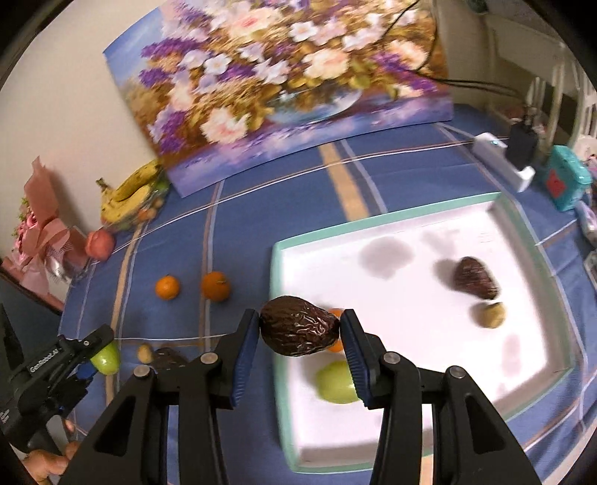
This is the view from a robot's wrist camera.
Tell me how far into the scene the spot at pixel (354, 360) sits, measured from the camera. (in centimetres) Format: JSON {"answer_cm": 8.5}
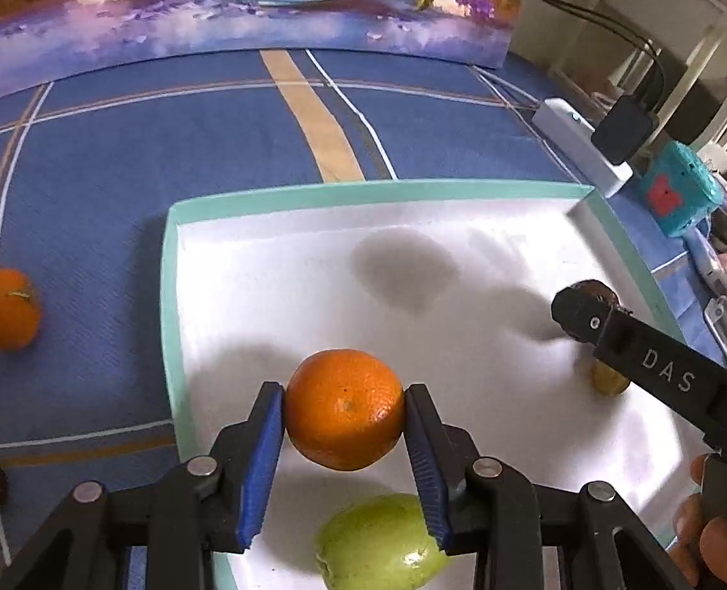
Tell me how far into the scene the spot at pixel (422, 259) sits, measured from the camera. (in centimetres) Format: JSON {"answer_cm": 20.5}
